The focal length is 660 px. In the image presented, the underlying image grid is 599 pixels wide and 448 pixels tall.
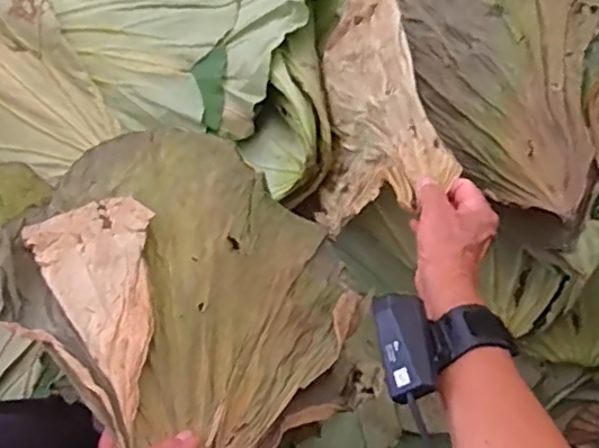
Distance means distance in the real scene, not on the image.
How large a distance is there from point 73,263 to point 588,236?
498 millimetres

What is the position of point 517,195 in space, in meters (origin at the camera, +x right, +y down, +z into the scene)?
(0.221, -0.029, 0.659)

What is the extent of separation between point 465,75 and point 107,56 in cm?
46.9

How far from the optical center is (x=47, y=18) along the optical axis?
2.887ft

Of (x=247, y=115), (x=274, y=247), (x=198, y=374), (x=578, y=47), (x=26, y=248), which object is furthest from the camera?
(x=247, y=115)

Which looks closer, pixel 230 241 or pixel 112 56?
pixel 230 241

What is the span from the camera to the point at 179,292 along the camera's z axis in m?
0.513

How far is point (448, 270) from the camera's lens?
1.597ft

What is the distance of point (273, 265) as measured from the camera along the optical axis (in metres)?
0.595

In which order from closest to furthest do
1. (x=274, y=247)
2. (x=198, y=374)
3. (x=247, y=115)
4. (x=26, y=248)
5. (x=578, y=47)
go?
(x=198, y=374), (x=26, y=248), (x=274, y=247), (x=578, y=47), (x=247, y=115)

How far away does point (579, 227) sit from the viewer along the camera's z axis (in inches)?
26.00

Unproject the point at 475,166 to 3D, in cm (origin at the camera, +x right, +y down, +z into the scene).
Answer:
(18.7, -6.1, 69.3)

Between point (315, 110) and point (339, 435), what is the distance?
1.311ft

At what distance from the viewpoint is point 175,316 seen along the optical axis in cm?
50.4

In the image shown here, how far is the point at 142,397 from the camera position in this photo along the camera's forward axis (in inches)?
18.17

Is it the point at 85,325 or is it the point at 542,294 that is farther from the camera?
the point at 542,294

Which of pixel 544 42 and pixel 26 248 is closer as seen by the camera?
pixel 26 248

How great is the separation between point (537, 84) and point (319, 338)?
0.356m

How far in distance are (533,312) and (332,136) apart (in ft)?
1.016

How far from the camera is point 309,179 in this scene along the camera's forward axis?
0.769m

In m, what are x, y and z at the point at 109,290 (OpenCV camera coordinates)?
(-0.146, 0.052, 0.509)

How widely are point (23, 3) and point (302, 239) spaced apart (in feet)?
1.735

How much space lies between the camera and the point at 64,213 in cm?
55.9
